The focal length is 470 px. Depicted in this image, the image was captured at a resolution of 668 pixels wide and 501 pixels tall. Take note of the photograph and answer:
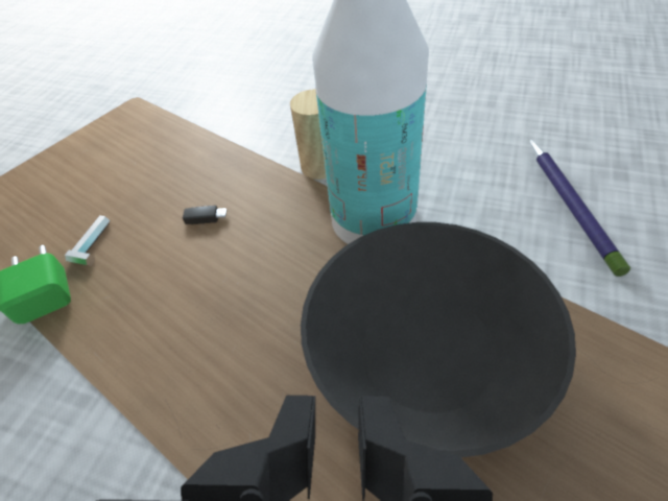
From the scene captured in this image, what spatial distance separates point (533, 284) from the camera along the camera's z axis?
0.870ft

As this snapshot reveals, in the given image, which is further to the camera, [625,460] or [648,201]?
[648,201]

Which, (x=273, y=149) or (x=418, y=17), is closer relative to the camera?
(x=273, y=149)

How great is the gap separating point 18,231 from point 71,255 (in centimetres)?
7.1

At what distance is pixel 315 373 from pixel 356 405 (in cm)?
2.7

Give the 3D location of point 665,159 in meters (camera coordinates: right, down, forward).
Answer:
(0.258, -0.071, 0.368)

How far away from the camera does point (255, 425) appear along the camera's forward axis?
0.258m

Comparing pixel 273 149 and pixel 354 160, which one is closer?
pixel 354 160

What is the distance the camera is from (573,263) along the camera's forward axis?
31.1 centimetres

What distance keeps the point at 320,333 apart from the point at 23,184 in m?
0.319

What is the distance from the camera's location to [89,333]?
1.001 feet

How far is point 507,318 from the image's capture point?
0.274 metres

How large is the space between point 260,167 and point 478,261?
20.2 centimetres

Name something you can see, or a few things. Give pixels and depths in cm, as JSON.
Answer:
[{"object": "pen", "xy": [581, 214], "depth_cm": 32.6}, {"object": "charger", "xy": [32, 287], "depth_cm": 30.2}, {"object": "bowl", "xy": [440, 335], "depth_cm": 27.9}, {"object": "plug", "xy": [203, 214], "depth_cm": 35.6}, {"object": "bottle", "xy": [371, 113], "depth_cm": 24.6}, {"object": "cylinder", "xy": [308, 134], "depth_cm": 35.2}]

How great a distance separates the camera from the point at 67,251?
35.5cm

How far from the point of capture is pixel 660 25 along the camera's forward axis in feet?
1.636

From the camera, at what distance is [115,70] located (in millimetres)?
532

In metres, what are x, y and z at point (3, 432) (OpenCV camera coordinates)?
(-0.188, 0.103, 0.268)
